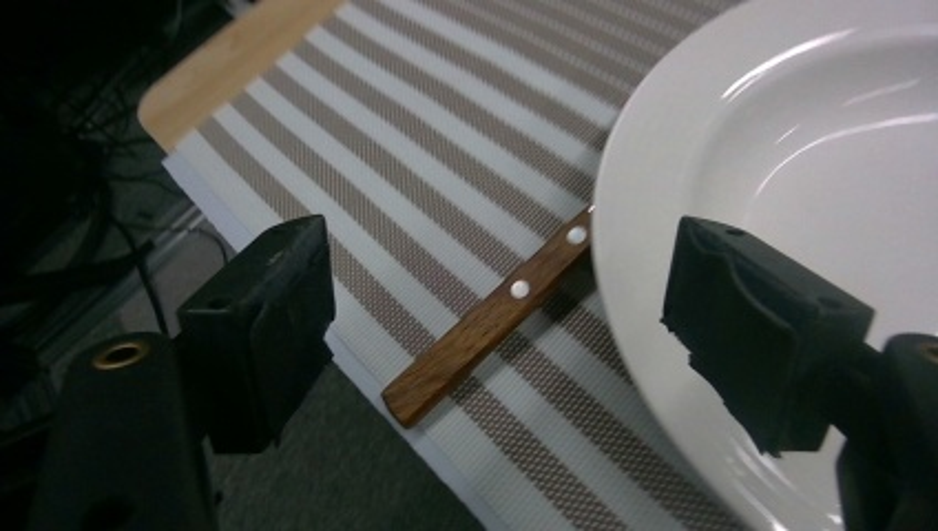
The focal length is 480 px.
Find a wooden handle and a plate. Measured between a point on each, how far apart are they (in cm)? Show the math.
Wooden handle: at (441, 368), depth ≈ 16.7 cm
Plate: at (773, 138), depth ≈ 17.5 cm
Gap across the image ≈ 14.7 cm
Depth gap = 17.5 - 16.7 = 0.8 cm
Distance = √(gap across the image² + depth gap²) = √(14.7² + 0.8²) = 14.7 cm
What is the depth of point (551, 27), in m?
0.24
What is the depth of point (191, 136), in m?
0.26
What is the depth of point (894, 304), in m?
0.15
